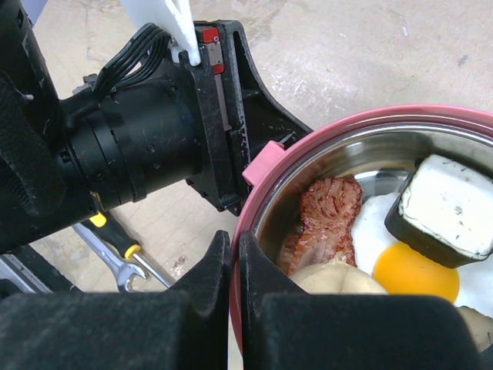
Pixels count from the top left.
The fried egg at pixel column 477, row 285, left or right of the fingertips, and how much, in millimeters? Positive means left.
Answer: -114
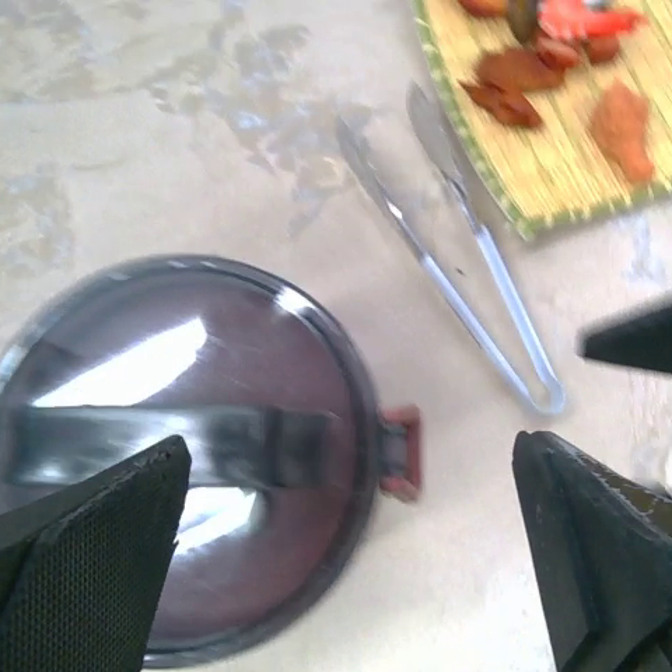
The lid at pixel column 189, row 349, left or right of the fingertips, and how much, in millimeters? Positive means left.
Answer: +64
